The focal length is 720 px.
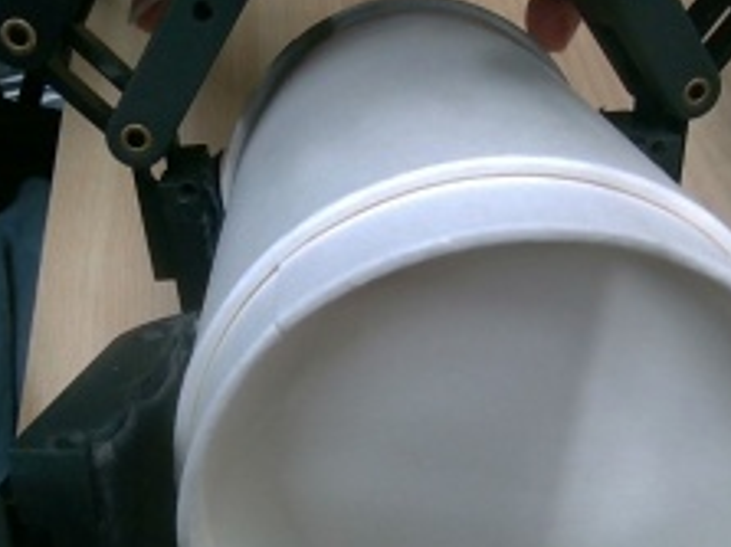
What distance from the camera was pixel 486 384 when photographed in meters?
0.064

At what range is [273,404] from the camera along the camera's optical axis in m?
0.064

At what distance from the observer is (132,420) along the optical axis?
7.0cm

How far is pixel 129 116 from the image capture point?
127mm

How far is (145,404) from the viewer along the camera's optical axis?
74 millimetres

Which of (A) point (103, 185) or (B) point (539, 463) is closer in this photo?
(B) point (539, 463)

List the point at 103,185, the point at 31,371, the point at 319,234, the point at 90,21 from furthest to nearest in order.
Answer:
the point at 90,21
the point at 103,185
the point at 31,371
the point at 319,234

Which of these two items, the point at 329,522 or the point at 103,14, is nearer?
the point at 329,522

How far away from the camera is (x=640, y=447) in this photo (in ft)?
0.217

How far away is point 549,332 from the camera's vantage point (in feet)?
0.205

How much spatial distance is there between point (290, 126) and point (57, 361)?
162mm

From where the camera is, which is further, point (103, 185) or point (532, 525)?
point (103, 185)

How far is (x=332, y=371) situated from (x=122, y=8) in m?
0.290

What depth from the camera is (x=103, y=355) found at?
0.084 meters

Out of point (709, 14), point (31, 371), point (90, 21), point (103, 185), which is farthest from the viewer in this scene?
point (90, 21)

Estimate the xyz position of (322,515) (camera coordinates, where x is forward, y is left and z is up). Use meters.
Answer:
(0.068, 0.004, -0.024)

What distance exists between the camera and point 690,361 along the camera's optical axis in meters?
0.063

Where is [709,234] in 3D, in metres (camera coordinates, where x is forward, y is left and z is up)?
(0.063, -0.031, 0.003)

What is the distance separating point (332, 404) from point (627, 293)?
28mm

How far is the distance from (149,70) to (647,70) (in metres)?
0.088

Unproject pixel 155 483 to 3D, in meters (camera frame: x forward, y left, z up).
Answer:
(0.075, 0.022, -0.022)
